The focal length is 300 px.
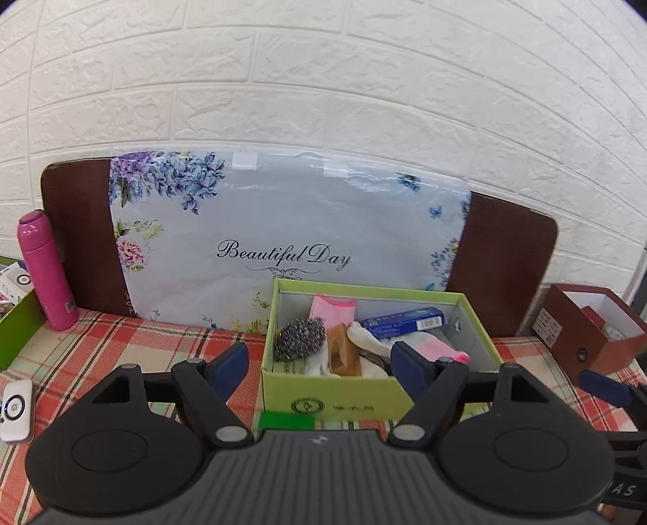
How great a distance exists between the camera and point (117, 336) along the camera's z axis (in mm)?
371

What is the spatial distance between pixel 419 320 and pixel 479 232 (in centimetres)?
15.4

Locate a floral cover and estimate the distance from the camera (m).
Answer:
(283, 226), 0.363 m

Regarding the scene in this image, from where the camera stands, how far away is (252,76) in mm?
291

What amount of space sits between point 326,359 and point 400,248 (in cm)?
17.2

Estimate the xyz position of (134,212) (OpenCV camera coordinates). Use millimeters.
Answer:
(-241, -80, 334)

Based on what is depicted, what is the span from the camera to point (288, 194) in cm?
34.4

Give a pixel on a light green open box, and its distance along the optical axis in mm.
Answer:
(336, 394), 284 mm

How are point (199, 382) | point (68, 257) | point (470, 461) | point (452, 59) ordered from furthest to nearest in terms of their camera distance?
point (68, 257) → point (452, 59) → point (199, 382) → point (470, 461)

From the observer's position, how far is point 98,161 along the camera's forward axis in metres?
0.303

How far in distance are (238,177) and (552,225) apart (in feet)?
1.587

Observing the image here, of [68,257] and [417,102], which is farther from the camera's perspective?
[68,257]

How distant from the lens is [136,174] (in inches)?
12.41

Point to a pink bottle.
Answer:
[45, 275]

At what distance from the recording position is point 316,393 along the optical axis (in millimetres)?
283

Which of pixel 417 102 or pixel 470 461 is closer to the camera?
pixel 470 461

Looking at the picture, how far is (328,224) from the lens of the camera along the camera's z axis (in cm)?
36.5

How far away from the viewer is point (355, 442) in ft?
0.188

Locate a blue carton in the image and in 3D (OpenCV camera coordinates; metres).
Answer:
[404, 321], at (0.113, 0.064, 0.383)

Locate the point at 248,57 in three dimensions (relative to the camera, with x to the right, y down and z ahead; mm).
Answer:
(-83, -253, 279)

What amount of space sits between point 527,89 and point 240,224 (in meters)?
0.452

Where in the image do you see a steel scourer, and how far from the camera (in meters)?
(299, 337), 0.329 meters
